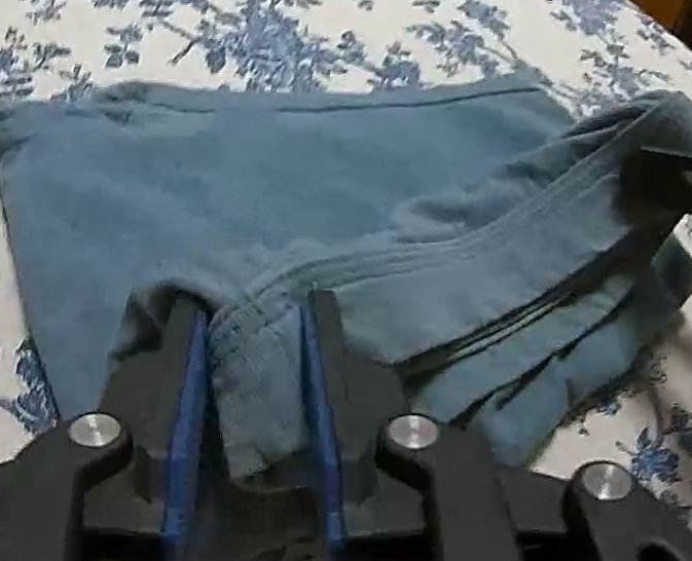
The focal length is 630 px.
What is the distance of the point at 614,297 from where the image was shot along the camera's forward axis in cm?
20.5

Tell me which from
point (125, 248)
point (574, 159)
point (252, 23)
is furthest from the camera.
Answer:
point (252, 23)

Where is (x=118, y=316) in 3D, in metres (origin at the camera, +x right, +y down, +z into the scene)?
(-0.066, 0.012, 0.180)

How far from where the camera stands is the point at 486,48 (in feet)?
1.068

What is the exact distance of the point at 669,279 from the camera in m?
0.224

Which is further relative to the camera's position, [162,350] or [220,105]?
[220,105]

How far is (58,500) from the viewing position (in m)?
0.065

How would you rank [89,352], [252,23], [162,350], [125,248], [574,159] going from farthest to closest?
[252,23] > [574,159] > [125,248] > [89,352] > [162,350]

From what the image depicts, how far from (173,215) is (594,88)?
0.241 m

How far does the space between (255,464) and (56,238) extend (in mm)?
121

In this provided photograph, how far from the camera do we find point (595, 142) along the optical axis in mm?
216

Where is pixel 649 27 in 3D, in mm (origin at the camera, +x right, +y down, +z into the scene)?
(217, -163, 382)

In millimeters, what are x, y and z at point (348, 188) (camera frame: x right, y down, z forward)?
(1, -34, 235)

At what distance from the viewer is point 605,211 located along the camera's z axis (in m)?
0.207

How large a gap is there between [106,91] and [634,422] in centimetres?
23.8

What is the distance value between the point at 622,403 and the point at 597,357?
0.025 metres

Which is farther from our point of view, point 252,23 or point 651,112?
point 252,23

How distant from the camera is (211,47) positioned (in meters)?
0.288

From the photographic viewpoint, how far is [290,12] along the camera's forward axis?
31.6cm

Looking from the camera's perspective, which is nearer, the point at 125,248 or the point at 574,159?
the point at 125,248

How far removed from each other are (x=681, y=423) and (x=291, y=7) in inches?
10.87

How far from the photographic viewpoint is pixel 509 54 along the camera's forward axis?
0.326m

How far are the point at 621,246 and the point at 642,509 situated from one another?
151 mm
